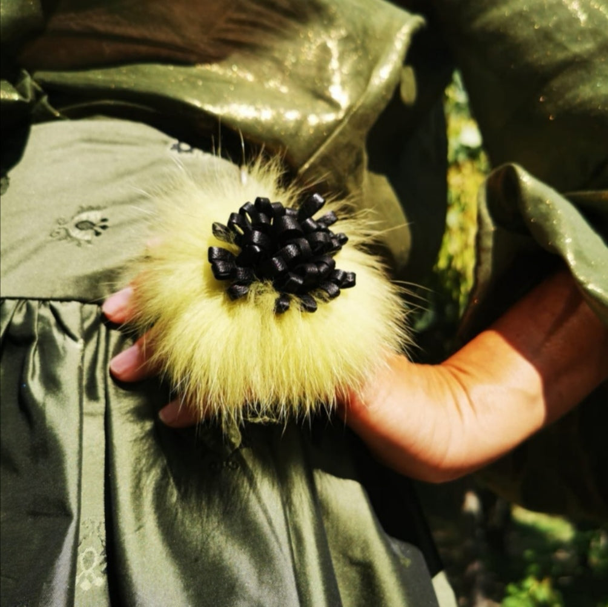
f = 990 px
Input: Is the yellow fur pom at x=249, y=325 small enough across to fit a 3 in opening? Write 1 for yes and 0 for no.
Output: 0
Input: How far into the scene is the yellow fur pom at x=249, y=325, counting from the camera?
Output: ~18.1 in.
